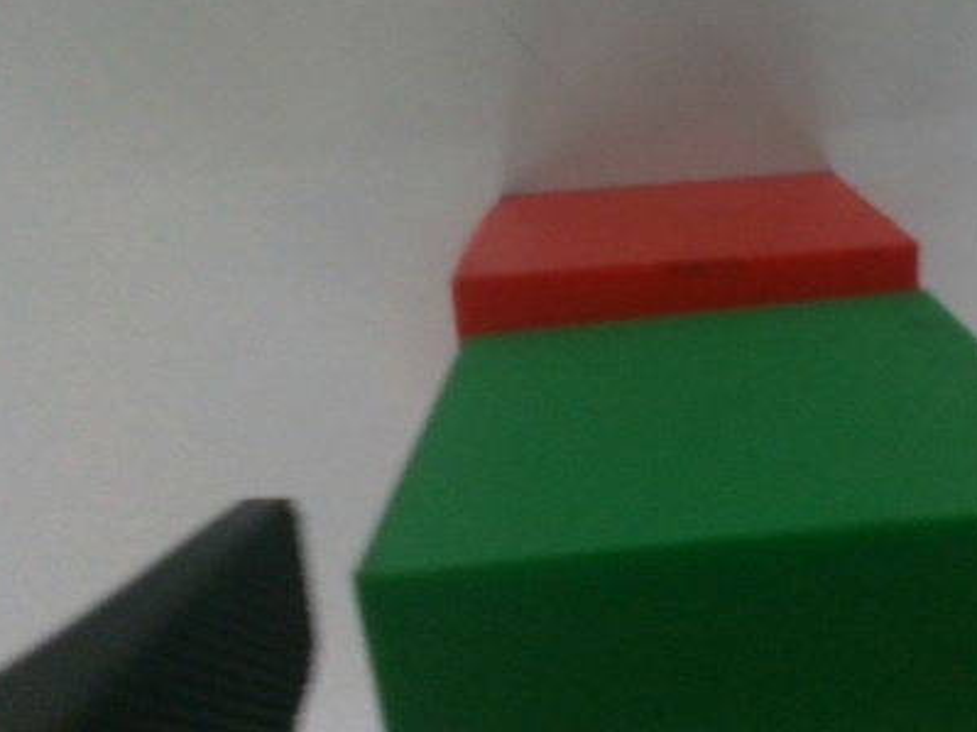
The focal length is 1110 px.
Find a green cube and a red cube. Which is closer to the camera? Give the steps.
Green cube: at (750, 500), depth: about 8.7 cm
Red cube: at (684, 253), depth: about 13.1 cm
Compare the depths: 8.7 < 13.1
Answer: green cube
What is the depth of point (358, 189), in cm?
16.2
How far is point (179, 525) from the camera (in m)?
0.18
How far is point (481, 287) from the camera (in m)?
0.13
